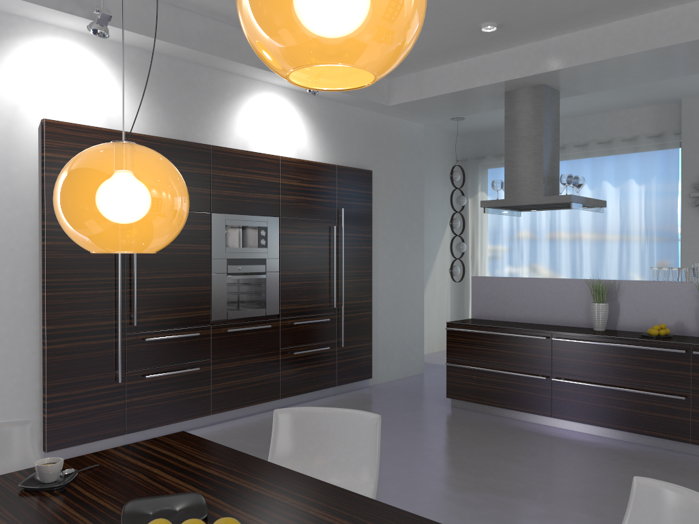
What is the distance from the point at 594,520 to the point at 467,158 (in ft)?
23.4

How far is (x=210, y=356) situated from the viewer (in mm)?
5367

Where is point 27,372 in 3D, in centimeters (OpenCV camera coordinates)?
(-229, 79, 431)

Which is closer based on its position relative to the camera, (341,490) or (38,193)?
(341,490)

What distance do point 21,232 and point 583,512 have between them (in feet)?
13.5

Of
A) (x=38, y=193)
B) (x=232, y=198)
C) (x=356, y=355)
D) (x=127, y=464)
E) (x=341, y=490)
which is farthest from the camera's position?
(x=356, y=355)

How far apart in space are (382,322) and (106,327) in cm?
342

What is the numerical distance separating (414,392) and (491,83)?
3357 millimetres

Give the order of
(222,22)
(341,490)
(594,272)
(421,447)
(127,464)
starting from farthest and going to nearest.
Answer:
(594,272), (222,22), (421,447), (127,464), (341,490)

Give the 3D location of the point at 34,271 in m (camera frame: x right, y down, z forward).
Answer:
(-2.26, 0.07, 4.34)

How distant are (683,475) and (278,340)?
11.7 feet

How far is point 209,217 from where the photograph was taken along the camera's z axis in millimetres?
5344

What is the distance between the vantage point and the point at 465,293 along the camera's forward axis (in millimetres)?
9886

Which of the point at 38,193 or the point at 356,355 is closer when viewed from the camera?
the point at 38,193

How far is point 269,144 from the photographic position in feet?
19.4

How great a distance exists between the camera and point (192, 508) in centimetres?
173

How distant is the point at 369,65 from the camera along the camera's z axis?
3.57ft

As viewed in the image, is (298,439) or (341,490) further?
(298,439)

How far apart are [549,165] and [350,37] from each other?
542cm

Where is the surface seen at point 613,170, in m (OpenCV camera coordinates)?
(3.59, -1.24, 8.24)

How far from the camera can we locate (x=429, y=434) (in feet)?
16.9

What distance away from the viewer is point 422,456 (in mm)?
4570

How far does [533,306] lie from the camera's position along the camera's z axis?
19.5ft
